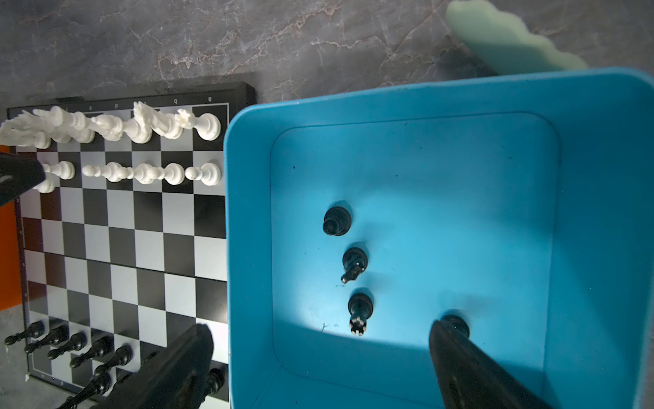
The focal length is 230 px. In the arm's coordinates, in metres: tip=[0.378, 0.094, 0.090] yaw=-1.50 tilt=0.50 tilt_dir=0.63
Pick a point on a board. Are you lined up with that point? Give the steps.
Board: pixel (123, 246)
Going straight down, the gripper lands at: (340, 284)
Gap right in the image ≈ -0.197 m
Gap up in the image ≈ 0.010 m
Image right, in the arm's axes = (cos(yaw), sin(yaw)) = (cos(-1.50), sin(-1.50)) = (0.071, -0.997)
Image up, in the arm's axes = (-sin(yaw), cos(yaw)) = (0.997, 0.071)
Move = gap right * image right + gap up * image up = -0.197 * (0.071, -0.997) + 0.010 * (0.997, 0.071) = (-0.004, 0.197) m
New position = tip + move = (0.378, 0.094) + (-0.004, 0.197) = (0.374, 0.291) m
Distance to move = sqrt((-0.004)^2 + 0.197^2) = 0.197 m
Lined up (within 0.02 m)? 0.197 >= 0.02, so no
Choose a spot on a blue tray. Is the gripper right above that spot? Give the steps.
Blue tray: pixel (491, 179)
Going straight down, the gripper lands at: (340, 284)
Gap right in the image ≈ 0.089 m
Gap up in the image ≈ 0.060 m
Image right, in the arm's axes = (cos(yaw), sin(yaw)) = (cos(-1.50), sin(-1.50)) = (0.071, -0.997)
Image up, in the arm's axes = (-sin(yaw), cos(yaw)) = (0.997, 0.071)
Move = gap right * image right + gap up * image up = 0.089 * (0.071, -0.997) + 0.060 * (0.997, 0.071) = (0.066, -0.084) m
New position = tip + move = (0.378, 0.094) + (0.066, -0.084) = (0.444, 0.010) m
Distance to move = sqrt(0.066^2 + (-0.084)^2) = 0.107 m
Lined up (within 0.02 m)? 0.107 >= 0.02, so no
